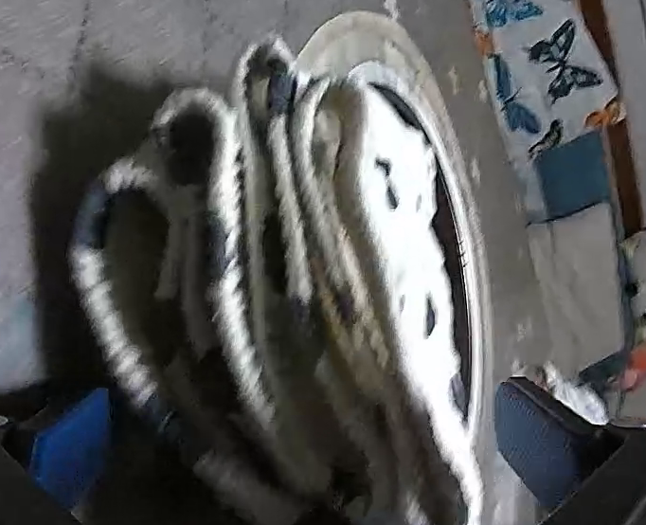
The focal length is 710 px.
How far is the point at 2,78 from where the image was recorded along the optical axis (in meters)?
0.15

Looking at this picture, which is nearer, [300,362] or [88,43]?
[300,362]

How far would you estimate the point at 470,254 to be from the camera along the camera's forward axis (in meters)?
0.51

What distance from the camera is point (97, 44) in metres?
0.18

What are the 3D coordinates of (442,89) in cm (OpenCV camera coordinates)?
(8.6, -12.3, 49.0)

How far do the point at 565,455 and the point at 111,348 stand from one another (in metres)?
0.10

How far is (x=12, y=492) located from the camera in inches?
3.12

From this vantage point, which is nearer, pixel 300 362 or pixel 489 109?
pixel 300 362

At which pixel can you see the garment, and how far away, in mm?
(364, 214), 143 mm

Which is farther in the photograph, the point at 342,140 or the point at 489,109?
the point at 489,109

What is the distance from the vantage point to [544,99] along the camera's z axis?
1.98 m

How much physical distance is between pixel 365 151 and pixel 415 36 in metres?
0.33

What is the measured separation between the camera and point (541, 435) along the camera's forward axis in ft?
0.40

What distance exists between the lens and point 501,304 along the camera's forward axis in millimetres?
576

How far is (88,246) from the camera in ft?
0.50

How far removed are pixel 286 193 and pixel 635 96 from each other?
9.288ft

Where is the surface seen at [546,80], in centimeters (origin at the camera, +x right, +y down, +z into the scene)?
(65.9, -52.9, 195.4)

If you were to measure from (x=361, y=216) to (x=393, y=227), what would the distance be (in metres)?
0.01
